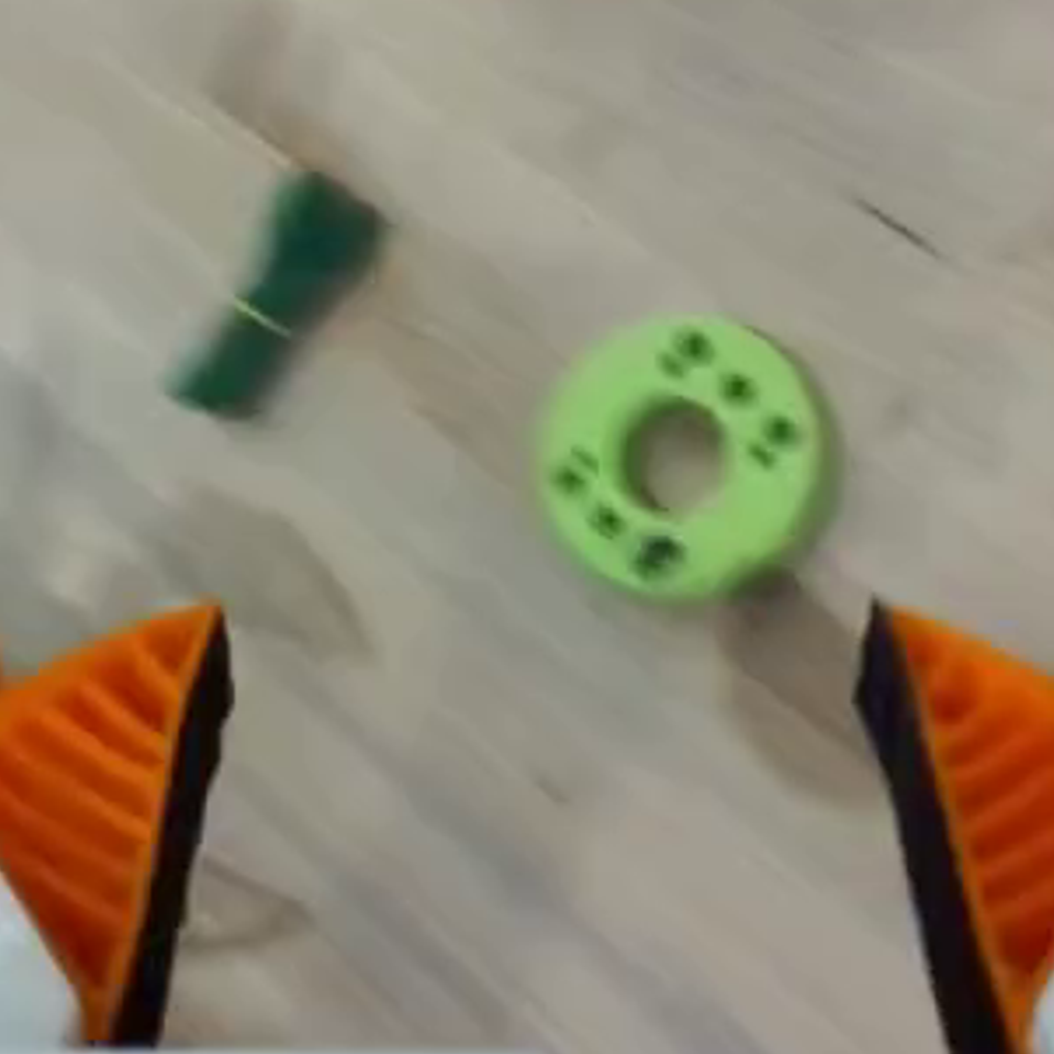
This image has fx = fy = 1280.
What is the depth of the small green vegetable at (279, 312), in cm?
45.7
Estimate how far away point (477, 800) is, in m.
0.447
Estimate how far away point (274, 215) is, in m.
0.439
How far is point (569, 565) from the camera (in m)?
0.429
